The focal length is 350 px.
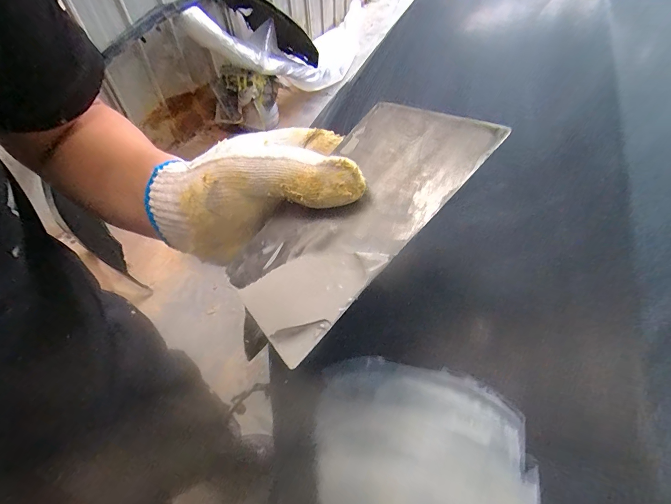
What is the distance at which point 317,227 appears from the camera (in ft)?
0.59

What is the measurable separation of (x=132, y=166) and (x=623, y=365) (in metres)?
0.91

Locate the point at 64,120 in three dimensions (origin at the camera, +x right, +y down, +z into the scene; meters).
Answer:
(-0.222, -0.108, 0.290)

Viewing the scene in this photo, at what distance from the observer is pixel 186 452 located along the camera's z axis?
40.5cm

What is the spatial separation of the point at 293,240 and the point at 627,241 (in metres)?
0.62

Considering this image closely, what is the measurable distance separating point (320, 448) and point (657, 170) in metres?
0.52

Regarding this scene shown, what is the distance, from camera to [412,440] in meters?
0.20

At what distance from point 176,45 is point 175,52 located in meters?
0.06

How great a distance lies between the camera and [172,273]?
5.145 feet

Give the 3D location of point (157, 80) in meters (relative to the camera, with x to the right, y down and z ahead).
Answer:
(-1.148, -1.102, 2.280)

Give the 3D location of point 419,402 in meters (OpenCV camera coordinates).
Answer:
(0.051, 0.090, 0.213)

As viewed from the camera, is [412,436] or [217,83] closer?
[412,436]

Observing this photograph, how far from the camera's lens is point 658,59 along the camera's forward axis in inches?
10.60

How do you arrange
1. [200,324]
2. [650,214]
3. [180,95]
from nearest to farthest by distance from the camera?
[650,214] < [200,324] < [180,95]

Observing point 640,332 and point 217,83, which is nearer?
point 640,332

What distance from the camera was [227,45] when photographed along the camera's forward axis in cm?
235.0

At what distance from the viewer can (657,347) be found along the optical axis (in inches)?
26.07

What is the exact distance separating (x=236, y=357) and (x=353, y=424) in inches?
50.94

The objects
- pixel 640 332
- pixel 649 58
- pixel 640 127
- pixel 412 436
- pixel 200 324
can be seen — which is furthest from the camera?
pixel 200 324

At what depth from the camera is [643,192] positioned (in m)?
0.48

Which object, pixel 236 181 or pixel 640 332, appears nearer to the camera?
pixel 236 181

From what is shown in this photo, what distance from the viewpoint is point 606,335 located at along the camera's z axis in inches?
27.46

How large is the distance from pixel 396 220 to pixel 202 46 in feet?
9.24
